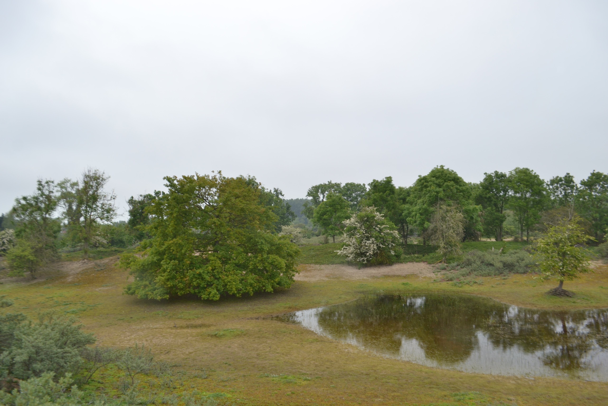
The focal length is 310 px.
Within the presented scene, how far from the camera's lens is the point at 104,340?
12.1 meters

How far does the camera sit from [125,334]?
1307 centimetres

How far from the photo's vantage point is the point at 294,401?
7238 millimetres

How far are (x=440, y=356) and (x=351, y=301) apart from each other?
29.9 ft

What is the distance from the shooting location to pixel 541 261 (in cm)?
1883

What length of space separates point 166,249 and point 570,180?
5080cm

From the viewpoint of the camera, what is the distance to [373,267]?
102ft

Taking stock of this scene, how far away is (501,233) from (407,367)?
136ft

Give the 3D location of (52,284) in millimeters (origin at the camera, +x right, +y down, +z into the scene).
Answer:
(-21408, 6896, 26172)

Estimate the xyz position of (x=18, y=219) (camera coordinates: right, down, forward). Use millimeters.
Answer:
(-27356, 1588, 29453)

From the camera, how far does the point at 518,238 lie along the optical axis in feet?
140

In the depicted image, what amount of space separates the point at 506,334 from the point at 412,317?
4306 millimetres

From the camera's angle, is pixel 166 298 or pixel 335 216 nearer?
pixel 166 298

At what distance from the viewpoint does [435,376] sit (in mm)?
9336

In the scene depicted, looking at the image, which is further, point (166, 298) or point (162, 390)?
point (166, 298)

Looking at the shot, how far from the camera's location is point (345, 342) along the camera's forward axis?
42.4 feet

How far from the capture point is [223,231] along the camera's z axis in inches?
811

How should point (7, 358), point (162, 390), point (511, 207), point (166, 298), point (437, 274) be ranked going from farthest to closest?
point (511, 207) > point (437, 274) > point (166, 298) > point (162, 390) > point (7, 358)

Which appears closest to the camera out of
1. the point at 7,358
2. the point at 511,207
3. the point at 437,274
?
the point at 7,358

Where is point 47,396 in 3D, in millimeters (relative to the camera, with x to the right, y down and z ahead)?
(-4111, 3105, 4930)

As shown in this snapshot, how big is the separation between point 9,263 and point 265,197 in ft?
102

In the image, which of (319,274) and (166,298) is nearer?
(166,298)

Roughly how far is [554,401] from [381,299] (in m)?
13.2
